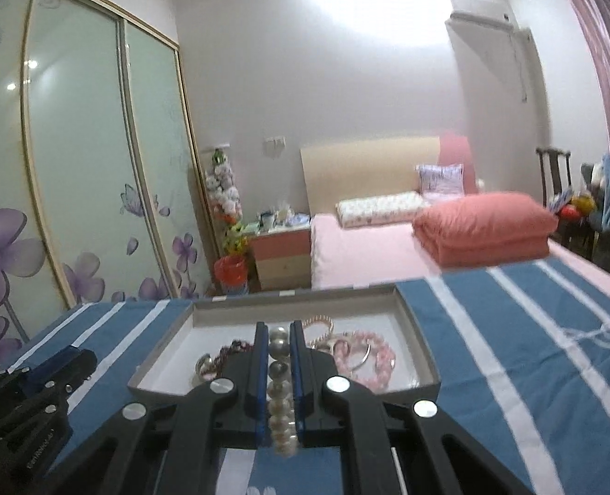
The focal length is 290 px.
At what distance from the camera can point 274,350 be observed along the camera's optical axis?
0.115 metres

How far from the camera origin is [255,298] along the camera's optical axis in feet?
1.380

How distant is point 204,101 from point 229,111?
0.255 meters

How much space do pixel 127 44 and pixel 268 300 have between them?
1864 mm

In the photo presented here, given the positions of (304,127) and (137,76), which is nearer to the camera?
(137,76)

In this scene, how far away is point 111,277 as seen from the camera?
1130 mm

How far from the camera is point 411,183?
2146mm

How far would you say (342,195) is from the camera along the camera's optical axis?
2209mm

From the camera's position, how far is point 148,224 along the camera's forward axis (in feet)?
4.919

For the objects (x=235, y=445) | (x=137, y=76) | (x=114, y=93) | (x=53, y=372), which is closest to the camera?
(x=235, y=445)

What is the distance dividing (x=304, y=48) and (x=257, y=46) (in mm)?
393

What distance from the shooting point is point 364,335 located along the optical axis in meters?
0.325

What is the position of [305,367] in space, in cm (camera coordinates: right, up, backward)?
(0.1, -3.9, -8.8)

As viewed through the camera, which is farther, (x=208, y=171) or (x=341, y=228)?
(x=208, y=171)

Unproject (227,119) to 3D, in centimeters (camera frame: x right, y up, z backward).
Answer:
(-62.0, 107.1, -212.9)

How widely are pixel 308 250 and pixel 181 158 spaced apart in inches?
47.11

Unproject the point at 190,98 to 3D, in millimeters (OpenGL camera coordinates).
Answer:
(-952, 1303, -2068)

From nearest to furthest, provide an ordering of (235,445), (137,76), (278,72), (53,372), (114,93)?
(235,445) < (53,372) < (114,93) < (137,76) < (278,72)

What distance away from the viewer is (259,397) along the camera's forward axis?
0.073 meters

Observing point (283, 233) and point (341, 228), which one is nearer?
point (341, 228)

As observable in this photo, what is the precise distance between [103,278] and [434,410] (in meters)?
1.394

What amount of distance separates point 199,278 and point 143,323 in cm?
169.7

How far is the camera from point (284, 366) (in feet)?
0.372
